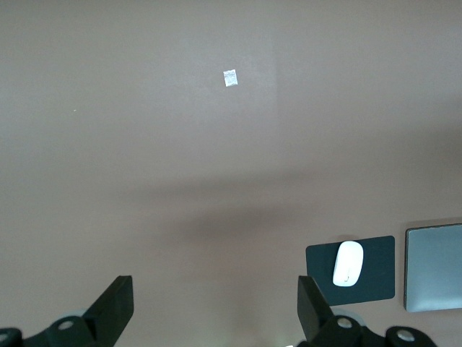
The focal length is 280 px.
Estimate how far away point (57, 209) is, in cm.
60.9
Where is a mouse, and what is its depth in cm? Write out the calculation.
Pixel: (348, 264)
Opposite edges: (344, 286), (353, 241)
Apparent size = √((353 - 344)² + (286 - 241)²) = 46 px
Actual size ≈ 10.9 cm
Distance = focal length × actual size / apparent size = 280 × 10.9 / 46 = 66.3 cm
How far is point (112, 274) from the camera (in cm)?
64.4
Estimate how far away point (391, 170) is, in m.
0.607
